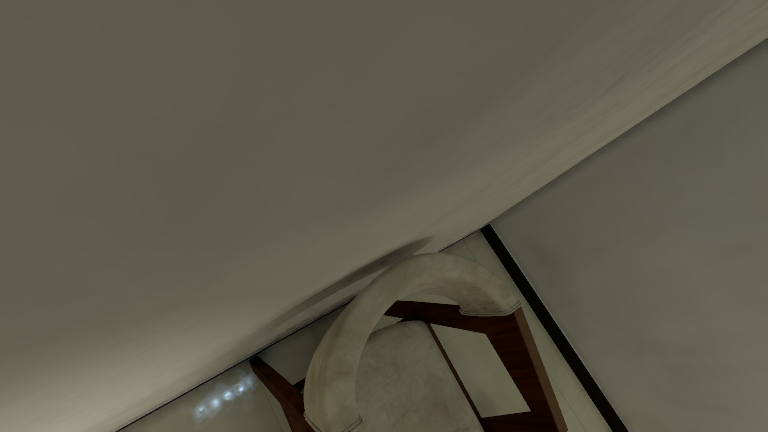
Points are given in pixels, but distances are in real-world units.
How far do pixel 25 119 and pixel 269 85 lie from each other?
0.210 ft

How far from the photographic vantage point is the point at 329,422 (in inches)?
22.80

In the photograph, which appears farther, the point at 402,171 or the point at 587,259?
the point at 587,259

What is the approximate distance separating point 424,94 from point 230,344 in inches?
27.27

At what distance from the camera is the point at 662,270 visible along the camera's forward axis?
135.9cm

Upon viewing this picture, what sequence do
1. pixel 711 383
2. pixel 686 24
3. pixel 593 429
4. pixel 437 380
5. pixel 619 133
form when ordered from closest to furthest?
pixel 686 24
pixel 437 380
pixel 619 133
pixel 711 383
pixel 593 429

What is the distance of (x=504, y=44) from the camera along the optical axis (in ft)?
0.61

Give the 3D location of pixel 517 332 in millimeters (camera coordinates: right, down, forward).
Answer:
(323, 282, 841)

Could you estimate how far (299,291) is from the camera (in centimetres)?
56.6

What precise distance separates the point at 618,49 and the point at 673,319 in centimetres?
154.2

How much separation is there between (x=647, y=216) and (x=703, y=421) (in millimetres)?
896

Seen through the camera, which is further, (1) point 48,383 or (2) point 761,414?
(2) point 761,414

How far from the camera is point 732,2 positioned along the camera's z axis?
37.6 cm

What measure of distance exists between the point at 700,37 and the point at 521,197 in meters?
1.10

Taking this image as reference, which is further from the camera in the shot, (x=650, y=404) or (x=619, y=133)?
(x=650, y=404)

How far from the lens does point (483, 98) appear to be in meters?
0.24

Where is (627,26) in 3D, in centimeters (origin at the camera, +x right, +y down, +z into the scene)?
(18.6, -14.4, 26.5)

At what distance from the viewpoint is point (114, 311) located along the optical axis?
22.8 cm

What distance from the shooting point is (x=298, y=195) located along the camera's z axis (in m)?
0.22

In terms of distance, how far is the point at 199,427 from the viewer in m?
1.15

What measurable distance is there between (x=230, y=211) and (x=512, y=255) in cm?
190.7

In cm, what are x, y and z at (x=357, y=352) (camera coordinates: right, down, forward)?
(-4.8, 24.7, 63.0)

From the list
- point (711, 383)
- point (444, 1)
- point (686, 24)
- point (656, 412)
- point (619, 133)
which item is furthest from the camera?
point (656, 412)
